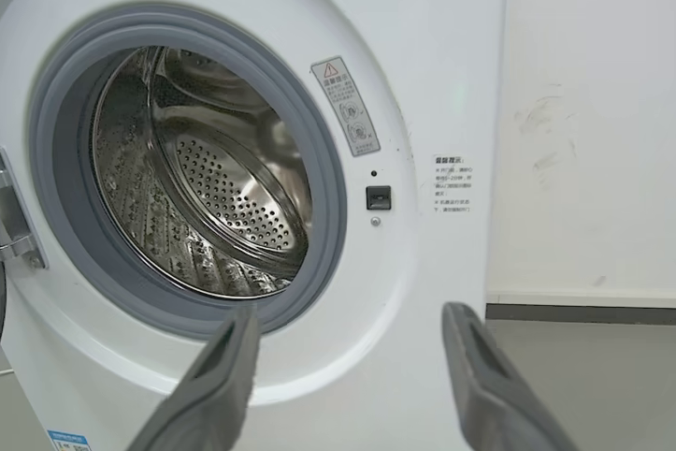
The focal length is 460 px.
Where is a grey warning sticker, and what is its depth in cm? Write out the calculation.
Location: (332, 74)
Edge pixels: (325, 60), (370, 152)
Span in the image = sqrt((370 - 325)^2 + (152 - 60)^2) = 102 px
Real span ≈ 8.2 cm
Depth = focal length * real span / span in the image = 460 * 8.2 / 102 = 37.0 cm
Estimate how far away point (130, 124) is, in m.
0.769
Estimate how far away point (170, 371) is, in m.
0.579
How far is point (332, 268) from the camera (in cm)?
47.0
